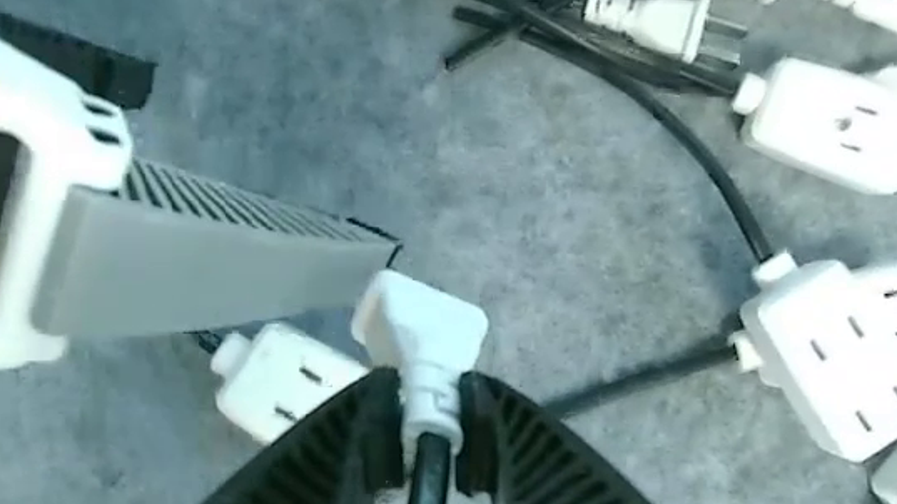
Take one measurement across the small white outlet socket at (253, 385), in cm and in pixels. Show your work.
True size ≈ 3.0 cm
Edges: (220, 409), (316, 341)
Size in pixels = √((316 - 220)² + (409 - 341)²) = 118 px
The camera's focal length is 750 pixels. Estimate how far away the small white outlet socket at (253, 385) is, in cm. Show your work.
Distance from the camera = focal length × true size / size in pixels = 750 × 3.0 / 118 = 19.1 cm
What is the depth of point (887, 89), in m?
0.23
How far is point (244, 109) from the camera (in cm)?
23.3
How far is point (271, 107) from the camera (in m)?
0.23
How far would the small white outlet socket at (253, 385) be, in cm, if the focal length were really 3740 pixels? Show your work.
Distance from the camera = focal length × true size / size in pixels = 3740 × 3.0 / 118 = 95.1 cm
